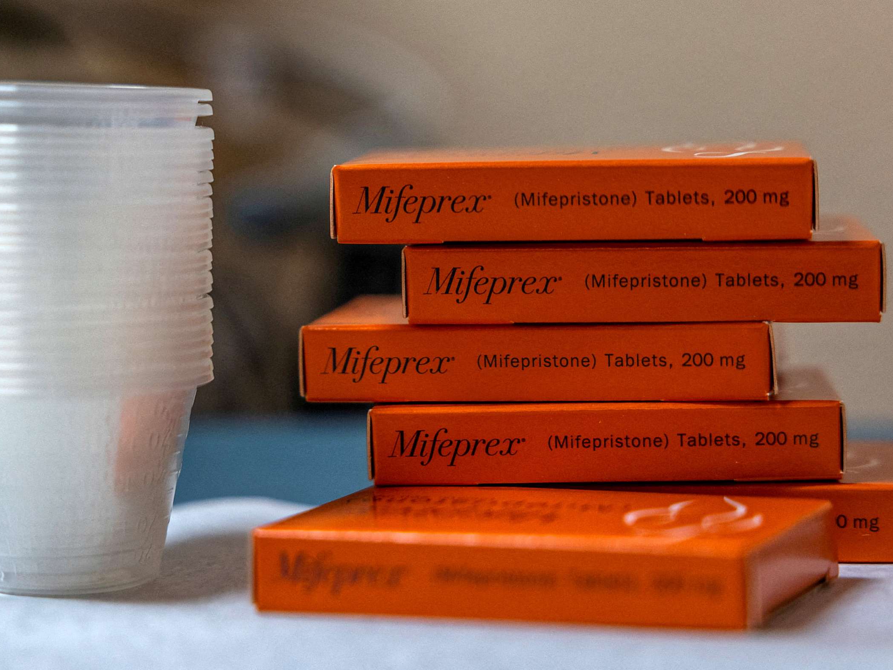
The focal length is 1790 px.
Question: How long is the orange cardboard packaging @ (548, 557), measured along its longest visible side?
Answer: 103 millimetres.

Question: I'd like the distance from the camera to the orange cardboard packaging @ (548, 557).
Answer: 312 millimetres.

